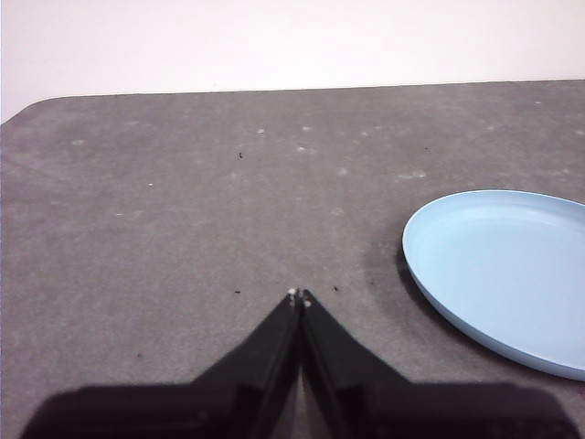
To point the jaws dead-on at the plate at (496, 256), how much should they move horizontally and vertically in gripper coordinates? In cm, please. right 15.8 and down 7.2
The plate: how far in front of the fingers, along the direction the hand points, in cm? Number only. 18.8
